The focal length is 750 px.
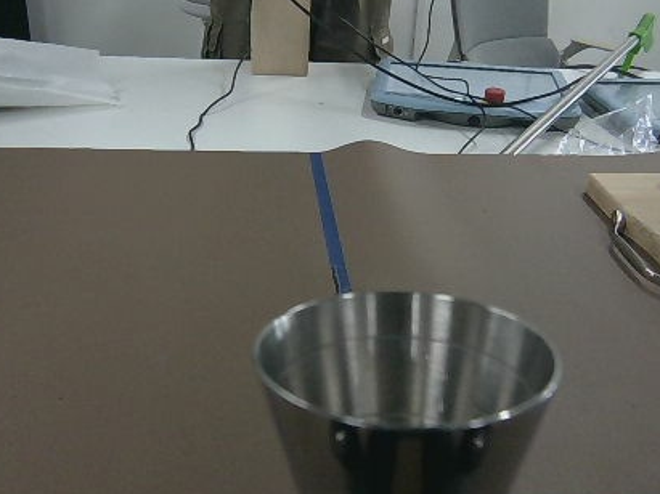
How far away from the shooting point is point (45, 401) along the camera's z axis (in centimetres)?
36.3

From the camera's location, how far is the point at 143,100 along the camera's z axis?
1.093 m

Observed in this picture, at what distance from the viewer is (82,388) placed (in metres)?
0.372

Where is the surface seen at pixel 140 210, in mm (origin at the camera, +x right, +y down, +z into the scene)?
(-137, -26, 541)

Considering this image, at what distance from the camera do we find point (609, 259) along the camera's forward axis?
50.9cm

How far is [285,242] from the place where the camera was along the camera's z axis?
0.507m

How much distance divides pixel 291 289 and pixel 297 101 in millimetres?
704

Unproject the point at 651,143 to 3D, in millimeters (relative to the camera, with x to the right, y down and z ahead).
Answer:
(363, -117, 836)

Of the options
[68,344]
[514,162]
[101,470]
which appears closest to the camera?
[101,470]

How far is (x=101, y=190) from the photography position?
1.862 ft

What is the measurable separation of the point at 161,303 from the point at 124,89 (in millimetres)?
777

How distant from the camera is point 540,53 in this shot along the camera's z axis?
7.002 ft

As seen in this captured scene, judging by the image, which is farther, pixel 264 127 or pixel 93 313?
pixel 264 127

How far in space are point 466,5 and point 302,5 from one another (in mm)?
865

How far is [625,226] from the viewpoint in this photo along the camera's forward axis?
537 millimetres

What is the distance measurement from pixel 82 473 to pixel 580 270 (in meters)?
0.329

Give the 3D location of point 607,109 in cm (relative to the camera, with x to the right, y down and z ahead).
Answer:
(40.8, -20.2, 108.4)

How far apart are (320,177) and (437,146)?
0.416 metres

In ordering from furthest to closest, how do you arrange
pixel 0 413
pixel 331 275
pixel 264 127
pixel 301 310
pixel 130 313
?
1. pixel 264 127
2. pixel 331 275
3. pixel 130 313
4. pixel 0 413
5. pixel 301 310

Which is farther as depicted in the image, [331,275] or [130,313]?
[331,275]

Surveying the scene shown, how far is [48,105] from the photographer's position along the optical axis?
1.023 m

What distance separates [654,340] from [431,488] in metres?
0.292

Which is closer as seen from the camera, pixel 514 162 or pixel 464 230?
pixel 464 230
